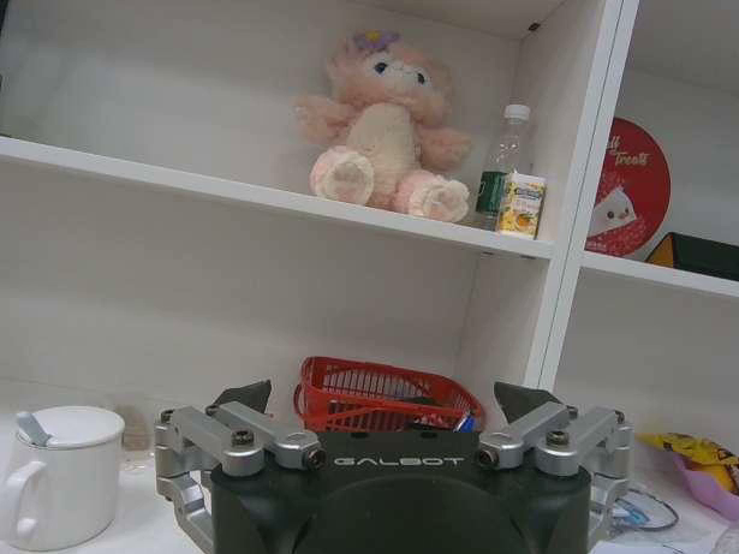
Along the camera's viewing axis, the point at (624, 525) is 58.3 centimeters out.
Comparing the point at (680, 341) and the point at (546, 36), the more distant object is the point at (680, 341).
For the point at (649, 383) versus the point at (184, 245), the deeper object is the point at (649, 383).
As far as I can tell, the point at (423, 84) is 64.5 centimeters from the camera.
Relative to the camera, the point at (260, 283) sits at a depth of 74.0 centimeters.
The real-world distance between the point at (624, 525) and the point at (680, 341) is approximately 39.8 centimeters.
The distance of the point at (546, 36) from the point at (260, 283) is about 55.2 centimeters.
